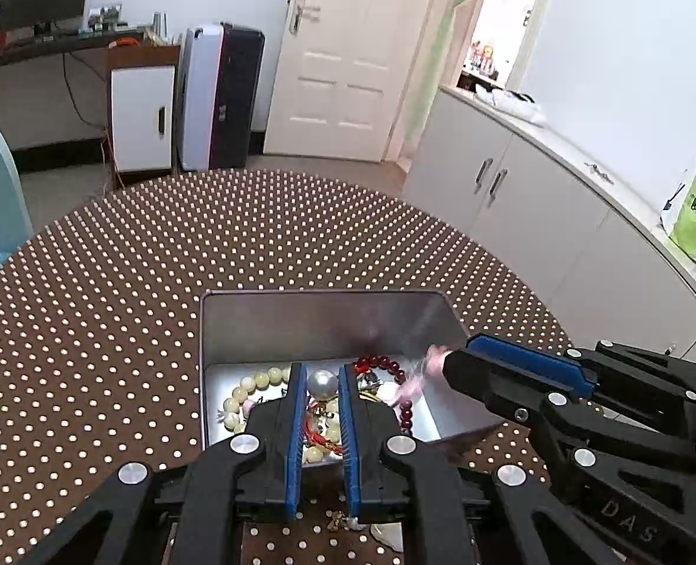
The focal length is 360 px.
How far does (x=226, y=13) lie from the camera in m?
1.430

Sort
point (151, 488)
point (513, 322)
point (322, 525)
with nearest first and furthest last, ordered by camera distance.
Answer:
point (151, 488) → point (322, 525) → point (513, 322)

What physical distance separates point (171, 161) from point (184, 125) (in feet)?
0.608

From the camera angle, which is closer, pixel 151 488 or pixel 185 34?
pixel 151 488

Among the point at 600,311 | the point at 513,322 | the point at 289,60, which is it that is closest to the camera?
the point at 513,322

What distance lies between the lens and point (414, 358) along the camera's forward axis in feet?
0.813

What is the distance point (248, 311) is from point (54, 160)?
2.208m

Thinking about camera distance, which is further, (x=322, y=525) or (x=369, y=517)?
(x=322, y=525)

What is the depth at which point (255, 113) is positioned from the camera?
1.928 meters

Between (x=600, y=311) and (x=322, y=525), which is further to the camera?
(x=600, y=311)

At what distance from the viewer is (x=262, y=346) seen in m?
0.211

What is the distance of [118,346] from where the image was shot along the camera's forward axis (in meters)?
0.202

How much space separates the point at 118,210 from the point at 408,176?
4.043 ft

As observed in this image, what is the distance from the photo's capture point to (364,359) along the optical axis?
24.3 cm

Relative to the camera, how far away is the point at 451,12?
1.749 meters

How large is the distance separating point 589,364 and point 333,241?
261 mm

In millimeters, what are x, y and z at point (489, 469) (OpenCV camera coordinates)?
(96, 124, 205)

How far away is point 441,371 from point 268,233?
23.6cm

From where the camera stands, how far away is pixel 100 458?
146 millimetres

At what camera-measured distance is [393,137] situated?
2.311 m

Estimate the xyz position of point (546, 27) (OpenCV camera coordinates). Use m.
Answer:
(0.887, -1.096, 1.100)

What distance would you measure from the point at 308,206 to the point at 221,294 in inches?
9.09

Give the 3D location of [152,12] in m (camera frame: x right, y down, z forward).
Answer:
(-0.956, -1.384, 1.240)
